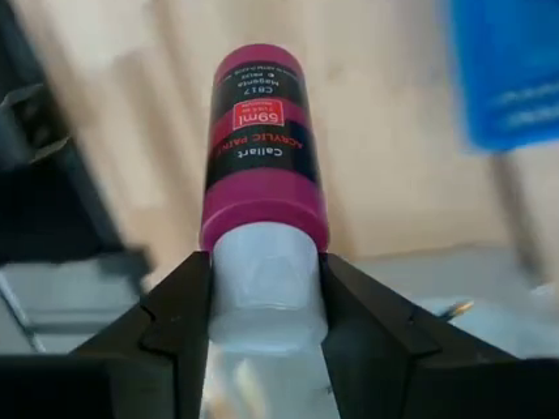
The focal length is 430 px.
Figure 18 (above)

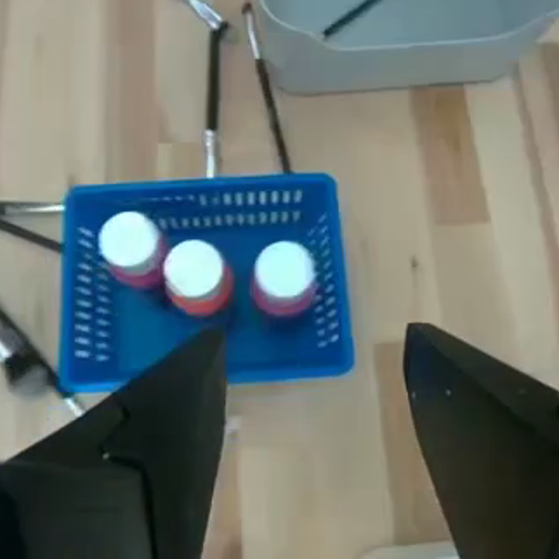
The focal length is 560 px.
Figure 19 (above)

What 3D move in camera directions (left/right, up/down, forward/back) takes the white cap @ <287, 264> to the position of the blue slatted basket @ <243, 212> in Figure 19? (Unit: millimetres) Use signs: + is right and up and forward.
(-25, 30, 89)

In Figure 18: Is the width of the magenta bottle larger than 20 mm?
Yep.

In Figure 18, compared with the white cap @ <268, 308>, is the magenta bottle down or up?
up

